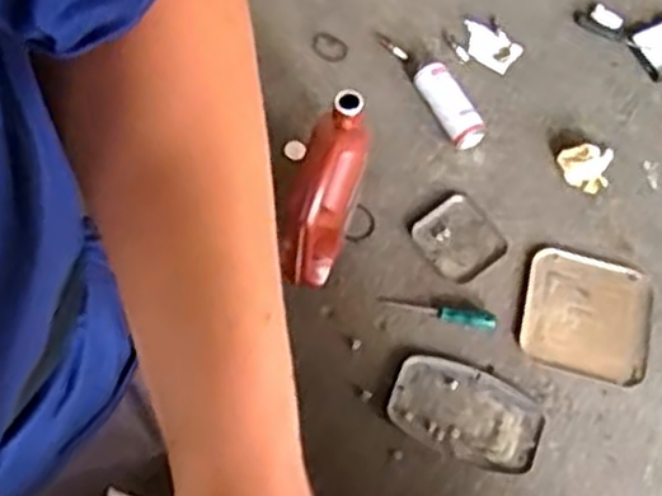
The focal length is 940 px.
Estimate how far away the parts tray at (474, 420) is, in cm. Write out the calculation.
Opposite edges: (392, 386), (540, 440)
Actual size across the line of sight: about 25.5 cm
Size in the image = sqrt((540 - 392)^2 + (440 - 386)^2) = 158 px
Depth = focal length * actual size / size in the image = 940 * 25.5 / 158 = 151.7 cm
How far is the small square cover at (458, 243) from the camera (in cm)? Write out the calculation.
Opposite edges: (433, 205), (484, 271)
Actual size across the line of sight: about 14.7 cm
Size in the image = sqrt((484 - 433)^2 + (271 - 205)^2) = 83 px
Depth = focal length * actual size / size in the image = 940 * 14.7 / 83 = 166.5 cm
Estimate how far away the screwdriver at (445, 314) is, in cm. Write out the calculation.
Opposite edges: (382, 303), (496, 319)
Actual size across the line of sight: about 19.6 cm
Size in the image = sqrt((496 - 382)^2 + (319 - 303)^2) = 115 px
Depth = focal length * actual size / size in the image = 940 * 19.6 / 115 = 160.2 cm
